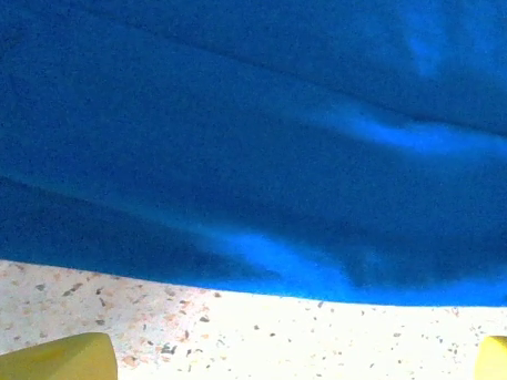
Along the approach direction, how far must the gripper still advance to reach the blue cloth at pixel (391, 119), in millimetres? Answer: 128 mm.
What's the lateral misalignment of the blue cloth relative to the jaws, in millimetres? Answer: Right: 44 mm.
Please report the up or down distance, in the wrist camera image, between the gripper's pointing line and the blue cloth. Give it in millimetres. Answer: Up: 15 mm.
